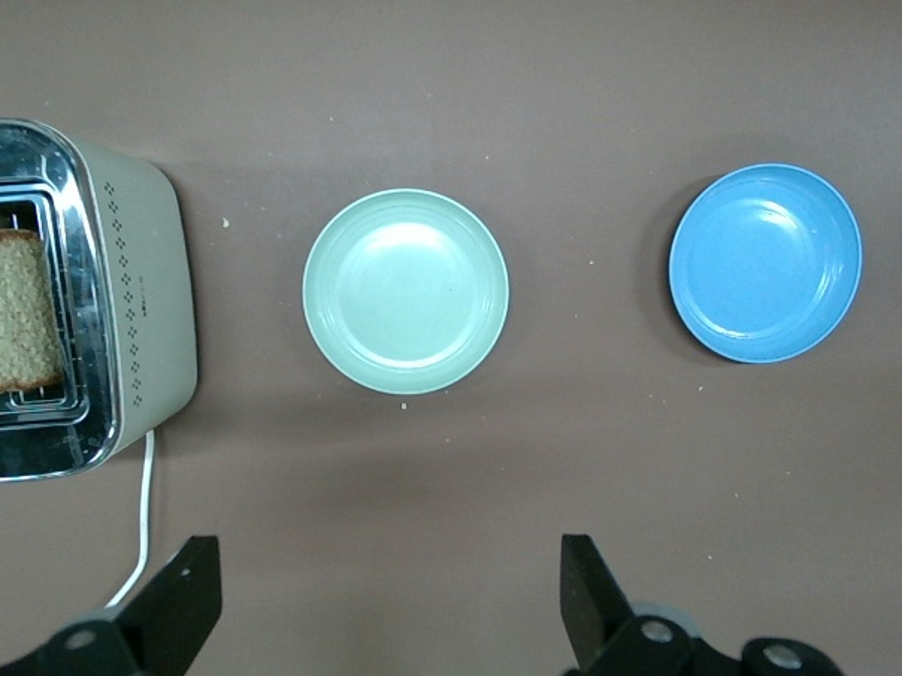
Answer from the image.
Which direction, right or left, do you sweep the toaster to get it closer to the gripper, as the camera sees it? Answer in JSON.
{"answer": "right"}
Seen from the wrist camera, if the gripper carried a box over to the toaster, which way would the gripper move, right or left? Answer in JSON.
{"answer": "left"}
